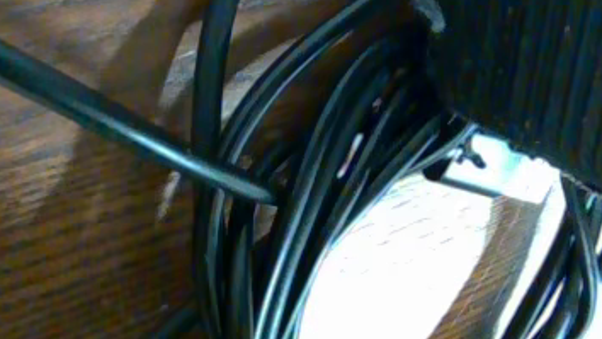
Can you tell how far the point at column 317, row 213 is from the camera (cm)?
Its depth is about 8.8 centimetres.
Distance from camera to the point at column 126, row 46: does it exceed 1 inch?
yes
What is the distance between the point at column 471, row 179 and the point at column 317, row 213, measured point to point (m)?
0.040 metres
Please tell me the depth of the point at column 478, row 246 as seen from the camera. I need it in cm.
13.0 centimetres, roughly.
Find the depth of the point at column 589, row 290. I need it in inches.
It's 5.7 inches away.
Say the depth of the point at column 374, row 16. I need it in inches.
3.6 inches.
